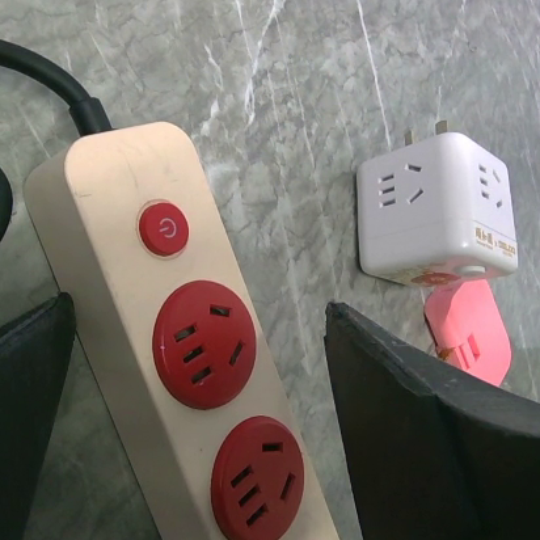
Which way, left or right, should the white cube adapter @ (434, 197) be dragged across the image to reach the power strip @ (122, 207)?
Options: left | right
left
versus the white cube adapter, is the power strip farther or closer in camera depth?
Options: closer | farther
closer
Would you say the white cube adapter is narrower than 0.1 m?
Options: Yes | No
Yes
